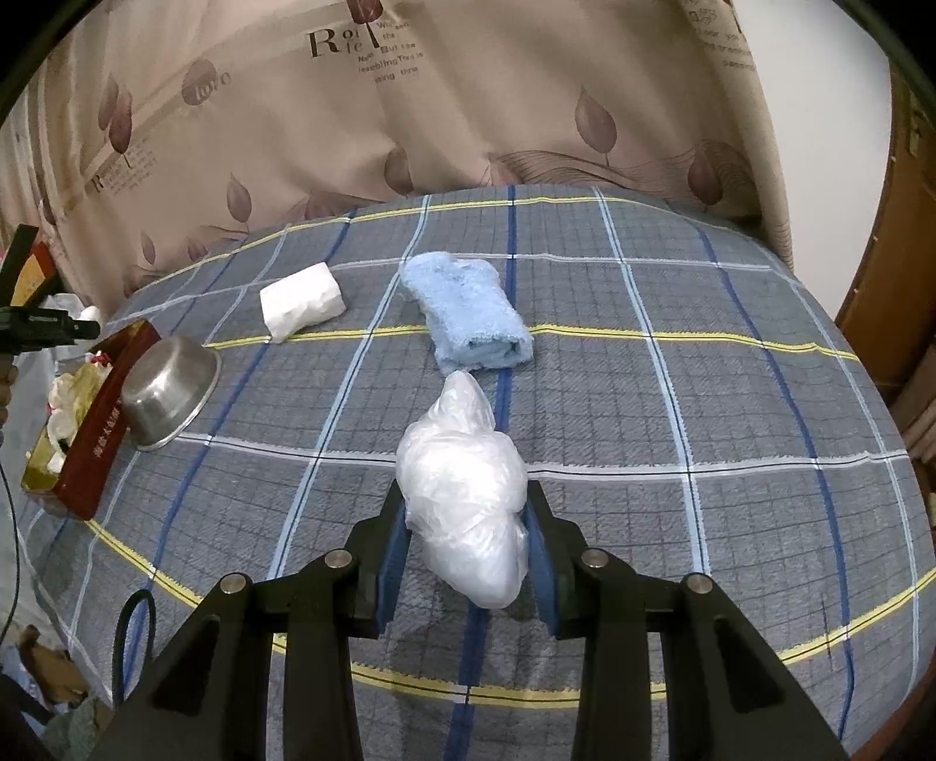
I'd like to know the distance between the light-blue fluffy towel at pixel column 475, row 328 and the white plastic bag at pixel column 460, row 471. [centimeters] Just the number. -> 11.7
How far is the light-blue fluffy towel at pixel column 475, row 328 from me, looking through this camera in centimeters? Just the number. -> 20.0
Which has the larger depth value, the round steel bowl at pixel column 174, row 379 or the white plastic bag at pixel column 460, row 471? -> round steel bowl
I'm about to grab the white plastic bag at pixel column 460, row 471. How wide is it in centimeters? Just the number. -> 3.6
